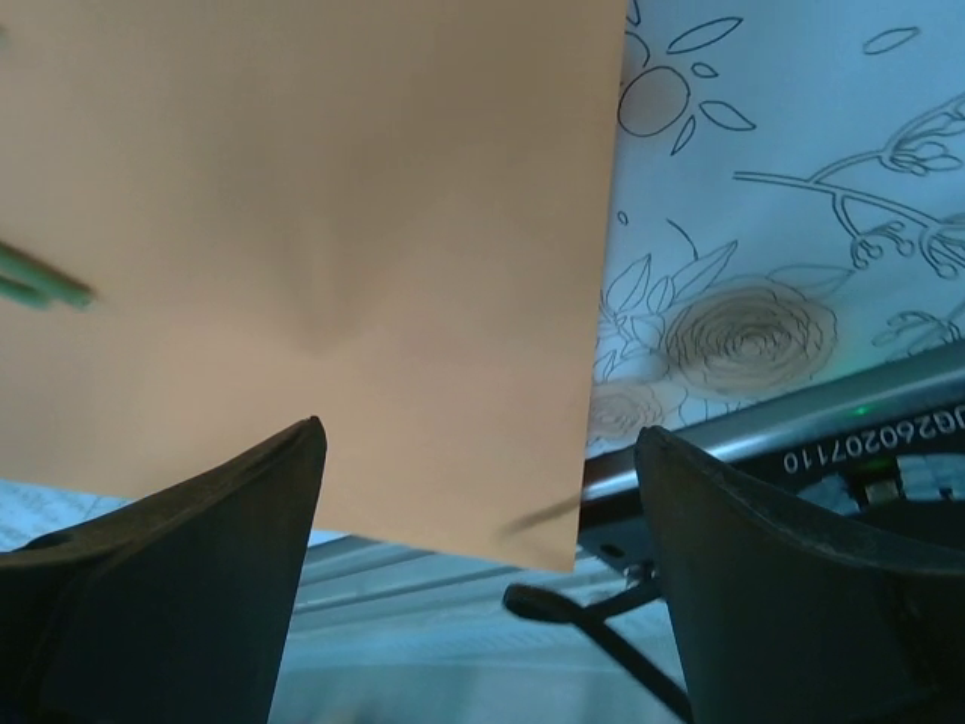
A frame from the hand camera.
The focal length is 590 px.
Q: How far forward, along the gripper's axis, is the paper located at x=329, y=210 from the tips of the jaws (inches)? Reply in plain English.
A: 1.1 in.
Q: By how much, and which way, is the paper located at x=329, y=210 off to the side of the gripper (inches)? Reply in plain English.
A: 1.3 in to the left, roughly.
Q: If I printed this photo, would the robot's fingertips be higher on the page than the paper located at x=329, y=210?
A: No.
